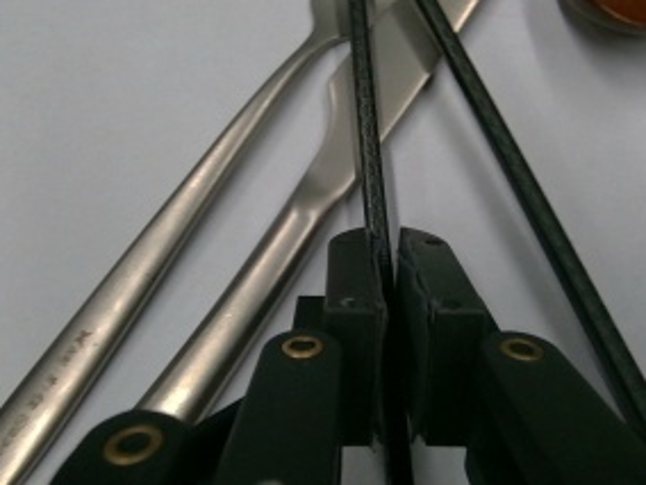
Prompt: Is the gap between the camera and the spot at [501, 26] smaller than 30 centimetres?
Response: yes

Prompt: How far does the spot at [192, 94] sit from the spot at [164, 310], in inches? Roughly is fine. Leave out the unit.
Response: 2

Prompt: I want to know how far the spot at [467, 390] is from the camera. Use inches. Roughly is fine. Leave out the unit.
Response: 3

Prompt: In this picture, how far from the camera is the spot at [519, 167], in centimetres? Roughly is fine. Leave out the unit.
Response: 11

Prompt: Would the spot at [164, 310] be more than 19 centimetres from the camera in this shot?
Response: no

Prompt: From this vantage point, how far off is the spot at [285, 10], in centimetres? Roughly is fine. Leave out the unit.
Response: 13

